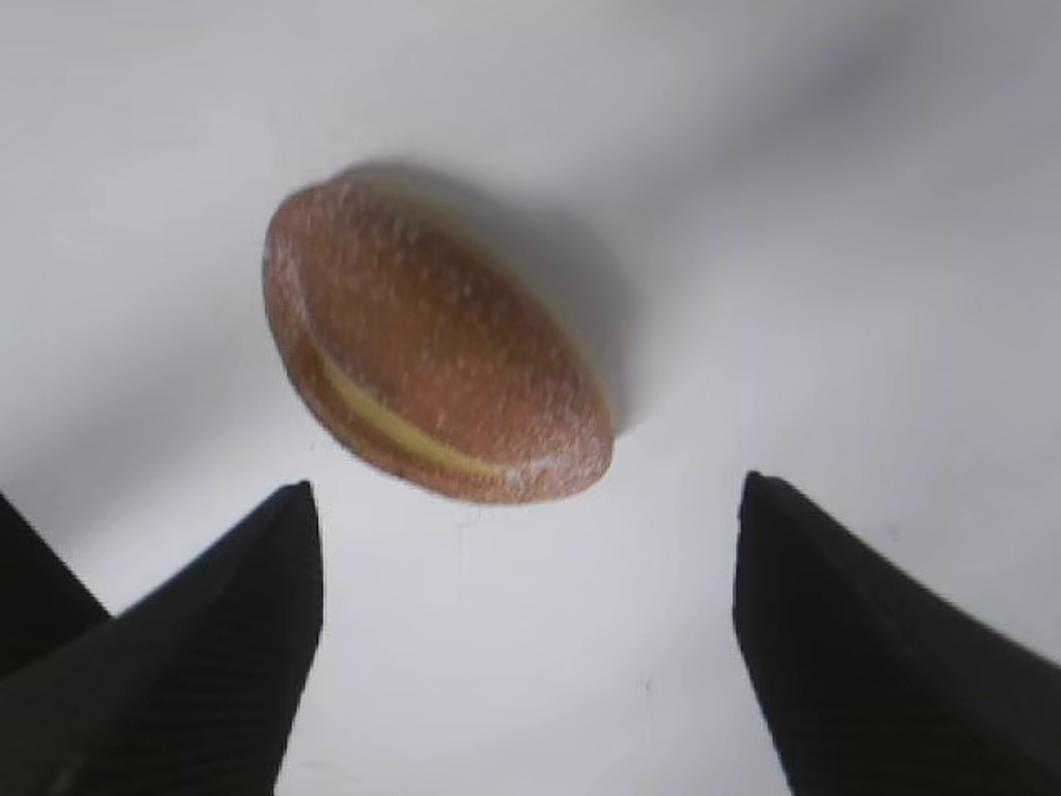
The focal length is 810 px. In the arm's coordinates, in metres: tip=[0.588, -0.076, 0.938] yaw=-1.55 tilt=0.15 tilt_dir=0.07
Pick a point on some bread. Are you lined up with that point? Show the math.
Bread: at (431, 349)
Going straight down, the gripper lands at: (523, 392)
Error right in the image: about -0.021 m
Error up in the image: about 0.011 m
Image right, in the arm's axes = (cos(yaw), sin(yaw)) = (cos(-1.55), sin(-1.55)) = (0.021, -1.000)
Image up, in the arm's axes = (-sin(yaw), cos(yaw)) = (1.000, 0.021)
Move = error right * image right + error up * image up = -0.021 * (0.021, -1.000) + 0.011 * (1.000, 0.021) = (0.011, 0.021) m
New position = tip + move = (0.588, -0.076) + (0.011, 0.021) = (0.599, -0.055) m
Length of the move = sqrt(0.011^2 + 0.021^2) = 0.024 m
Lined up (within 0.02 m)? 0.024 >= 0.02, so no
